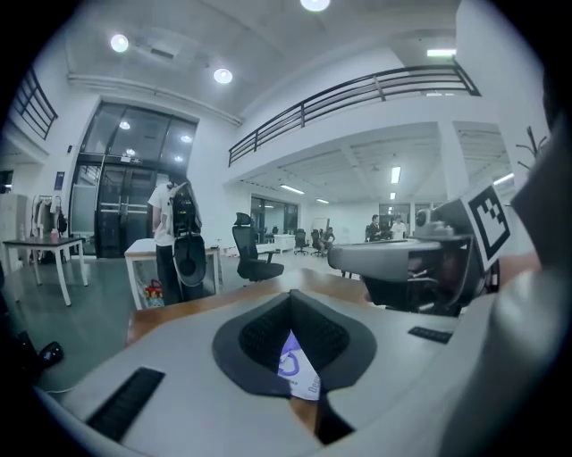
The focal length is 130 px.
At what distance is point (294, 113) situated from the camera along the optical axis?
232.0 cm

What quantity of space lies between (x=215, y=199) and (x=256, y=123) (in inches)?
102.79

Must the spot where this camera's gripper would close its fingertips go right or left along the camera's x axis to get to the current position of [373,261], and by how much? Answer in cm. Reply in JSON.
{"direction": "right", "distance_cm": 5.4}

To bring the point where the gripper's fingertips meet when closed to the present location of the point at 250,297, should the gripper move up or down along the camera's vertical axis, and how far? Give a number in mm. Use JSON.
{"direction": "down", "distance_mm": 256}

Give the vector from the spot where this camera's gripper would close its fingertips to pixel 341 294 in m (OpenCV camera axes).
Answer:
(0.247, 0.267, 0.459)

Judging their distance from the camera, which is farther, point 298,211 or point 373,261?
point 298,211

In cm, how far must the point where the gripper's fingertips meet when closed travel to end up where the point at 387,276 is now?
7.2

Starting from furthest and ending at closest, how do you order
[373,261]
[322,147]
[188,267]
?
1. [322,147]
2. [188,267]
3. [373,261]

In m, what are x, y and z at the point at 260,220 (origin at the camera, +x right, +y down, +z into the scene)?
(-1.149, -0.224, 5.650)

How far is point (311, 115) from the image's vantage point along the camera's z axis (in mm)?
2180

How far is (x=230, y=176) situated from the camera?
3.805 meters

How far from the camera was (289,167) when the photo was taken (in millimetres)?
3444

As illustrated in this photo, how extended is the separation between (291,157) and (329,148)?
0.756 metres

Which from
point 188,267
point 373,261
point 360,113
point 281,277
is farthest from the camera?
point 360,113

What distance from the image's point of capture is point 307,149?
214.0cm

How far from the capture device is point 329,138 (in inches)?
70.53

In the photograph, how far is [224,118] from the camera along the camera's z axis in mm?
3543

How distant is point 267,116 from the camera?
2999 millimetres

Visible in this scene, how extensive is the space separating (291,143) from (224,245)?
3585 millimetres

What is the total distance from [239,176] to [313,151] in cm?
223.0

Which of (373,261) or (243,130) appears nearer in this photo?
(373,261)

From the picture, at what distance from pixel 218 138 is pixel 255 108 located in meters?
1.538

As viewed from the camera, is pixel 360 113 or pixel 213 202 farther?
pixel 213 202

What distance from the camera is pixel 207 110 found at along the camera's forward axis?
3085mm

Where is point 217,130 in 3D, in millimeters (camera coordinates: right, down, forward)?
(-2319, -3177, 3623)

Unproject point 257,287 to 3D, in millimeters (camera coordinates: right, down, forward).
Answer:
(-148, 309, 628)

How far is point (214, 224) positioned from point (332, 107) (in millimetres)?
4226
